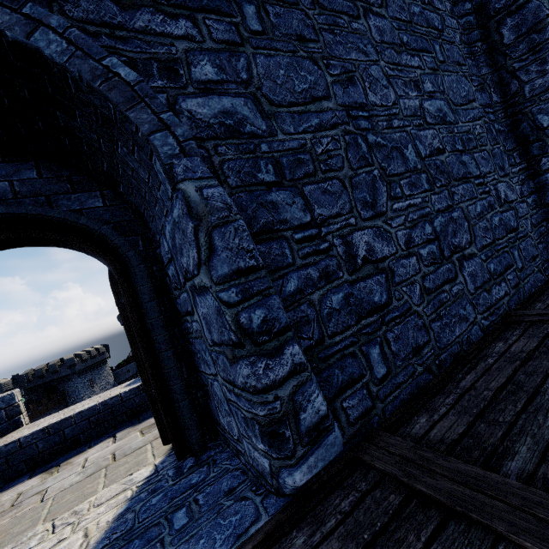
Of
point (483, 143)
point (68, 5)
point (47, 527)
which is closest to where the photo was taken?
point (68, 5)

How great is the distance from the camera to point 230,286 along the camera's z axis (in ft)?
5.93

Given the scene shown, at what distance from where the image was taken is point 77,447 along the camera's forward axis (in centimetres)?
464

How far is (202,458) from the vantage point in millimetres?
2906

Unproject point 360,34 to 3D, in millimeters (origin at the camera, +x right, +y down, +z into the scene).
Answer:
(1097, -3052, 3494)

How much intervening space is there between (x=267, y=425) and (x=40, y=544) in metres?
2.55

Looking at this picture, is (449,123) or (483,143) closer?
(449,123)

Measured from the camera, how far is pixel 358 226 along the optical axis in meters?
2.81

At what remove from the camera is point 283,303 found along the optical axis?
7.35 feet

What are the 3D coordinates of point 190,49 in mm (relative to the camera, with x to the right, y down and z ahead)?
(-705, -1879, 2291)

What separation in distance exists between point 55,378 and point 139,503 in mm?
61735

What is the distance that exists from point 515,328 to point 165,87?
461 cm

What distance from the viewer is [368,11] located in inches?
145

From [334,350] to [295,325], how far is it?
0.45m

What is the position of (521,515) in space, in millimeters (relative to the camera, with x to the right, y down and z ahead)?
(1237, 1207, 1377)

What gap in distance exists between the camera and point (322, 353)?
2318 mm

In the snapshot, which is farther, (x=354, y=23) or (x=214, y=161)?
(x=354, y=23)

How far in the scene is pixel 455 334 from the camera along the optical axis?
10.6 feet

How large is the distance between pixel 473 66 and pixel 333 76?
3791 mm

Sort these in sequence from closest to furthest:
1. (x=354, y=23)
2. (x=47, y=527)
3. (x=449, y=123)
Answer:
1. (x=47, y=527)
2. (x=354, y=23)
3. (x=449, y=123)

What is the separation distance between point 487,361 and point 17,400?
25.7 feet

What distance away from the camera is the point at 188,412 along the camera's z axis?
286 cm

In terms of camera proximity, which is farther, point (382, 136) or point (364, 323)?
point (382, 136)
